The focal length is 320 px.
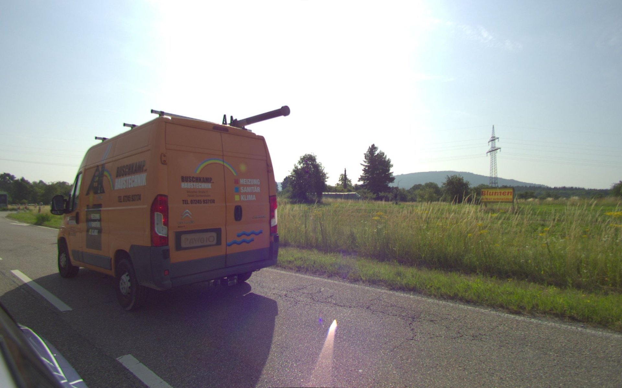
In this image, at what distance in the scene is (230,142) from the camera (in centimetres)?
336

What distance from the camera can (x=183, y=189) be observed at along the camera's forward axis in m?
3.30

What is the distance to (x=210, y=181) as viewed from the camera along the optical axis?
10.2 feet

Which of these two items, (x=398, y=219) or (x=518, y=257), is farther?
(x=398, y=219)

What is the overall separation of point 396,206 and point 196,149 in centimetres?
581

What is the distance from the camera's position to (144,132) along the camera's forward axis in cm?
415

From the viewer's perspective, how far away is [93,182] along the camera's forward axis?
5.14 meters

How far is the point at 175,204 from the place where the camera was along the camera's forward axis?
11.2ft

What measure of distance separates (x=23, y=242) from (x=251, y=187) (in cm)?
1287

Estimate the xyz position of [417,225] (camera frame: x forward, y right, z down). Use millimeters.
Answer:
(7533, 2587, 746)

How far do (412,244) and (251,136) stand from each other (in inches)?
193

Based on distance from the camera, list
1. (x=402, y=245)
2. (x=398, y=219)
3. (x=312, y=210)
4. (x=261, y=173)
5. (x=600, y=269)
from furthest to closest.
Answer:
1. (x=398, y=219)
2. (x=402, y=245)
3. (x=600, y=269)
4. (x=312, y=210)
5. (x=261, y=173)

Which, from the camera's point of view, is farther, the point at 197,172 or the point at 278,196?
the point at 278,196

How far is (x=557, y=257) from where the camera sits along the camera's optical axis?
5.73 metres

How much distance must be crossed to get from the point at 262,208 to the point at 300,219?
670 mm

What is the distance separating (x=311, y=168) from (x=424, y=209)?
397 cm

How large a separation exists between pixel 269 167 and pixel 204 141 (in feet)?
2.76

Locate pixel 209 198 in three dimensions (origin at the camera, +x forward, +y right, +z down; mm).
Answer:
(3103, -927, 47)

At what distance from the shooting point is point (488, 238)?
6148mm

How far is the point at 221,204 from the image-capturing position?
3226 millimetres

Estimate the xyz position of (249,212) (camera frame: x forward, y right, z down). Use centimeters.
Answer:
(347, -61, 21)

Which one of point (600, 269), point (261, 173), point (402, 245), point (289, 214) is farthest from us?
point (402, 245)

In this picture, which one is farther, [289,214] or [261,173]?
[289,214]
